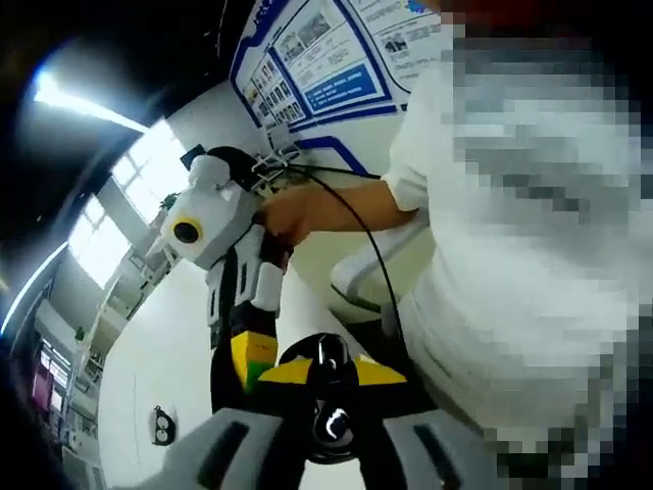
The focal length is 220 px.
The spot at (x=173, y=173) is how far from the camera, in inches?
Around 125in.
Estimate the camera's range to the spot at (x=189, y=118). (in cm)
About 286cm from the camera.
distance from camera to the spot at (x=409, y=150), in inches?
Close to 11in.
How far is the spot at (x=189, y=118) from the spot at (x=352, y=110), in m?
Approximately 3.57m.
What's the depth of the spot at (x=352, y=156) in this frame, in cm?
It's 210cm away.
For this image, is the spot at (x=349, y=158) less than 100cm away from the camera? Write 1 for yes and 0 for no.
0
